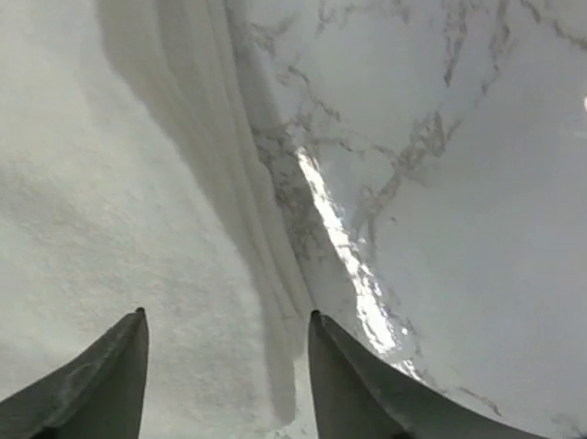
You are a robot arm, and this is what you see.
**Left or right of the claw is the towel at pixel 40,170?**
Left.

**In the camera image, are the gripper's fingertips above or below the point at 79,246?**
Below.

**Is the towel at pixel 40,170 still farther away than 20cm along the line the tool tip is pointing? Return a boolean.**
False

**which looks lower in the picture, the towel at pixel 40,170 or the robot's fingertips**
The robot's fingertips.

